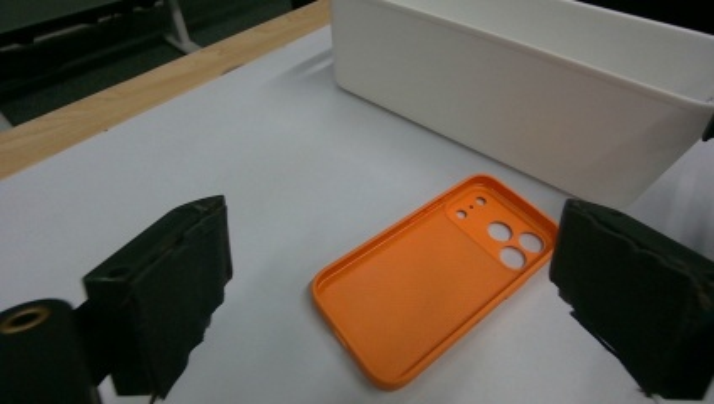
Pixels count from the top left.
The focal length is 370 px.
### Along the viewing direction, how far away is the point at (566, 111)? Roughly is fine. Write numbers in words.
two hundred twenty-nine millimetres

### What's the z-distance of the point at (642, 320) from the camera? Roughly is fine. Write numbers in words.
sixty-five millimetres

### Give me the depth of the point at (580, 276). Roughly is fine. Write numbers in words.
eighty millimetres

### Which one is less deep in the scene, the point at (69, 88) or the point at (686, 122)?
the point at (686, 122)

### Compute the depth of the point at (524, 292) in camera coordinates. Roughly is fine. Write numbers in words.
two hundred sixteen millimetres

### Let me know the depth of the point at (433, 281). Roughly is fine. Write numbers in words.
two hundred eighteen millimetres

